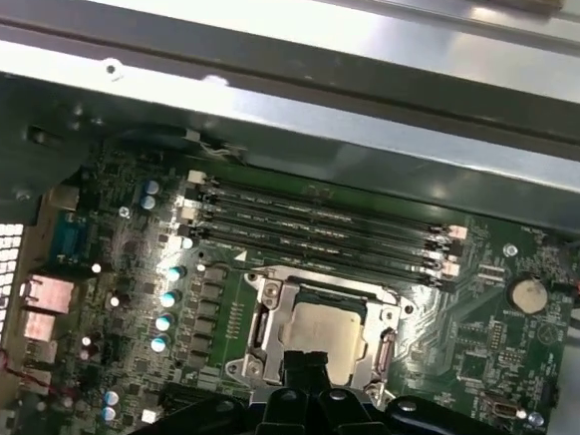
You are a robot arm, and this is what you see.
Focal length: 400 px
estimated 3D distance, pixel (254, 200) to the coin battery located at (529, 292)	16.8 cm
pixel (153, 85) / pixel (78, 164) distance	12.2 cm
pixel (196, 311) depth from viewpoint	23.1 cm
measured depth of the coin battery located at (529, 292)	23.2 cm
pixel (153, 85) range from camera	8.4 cm
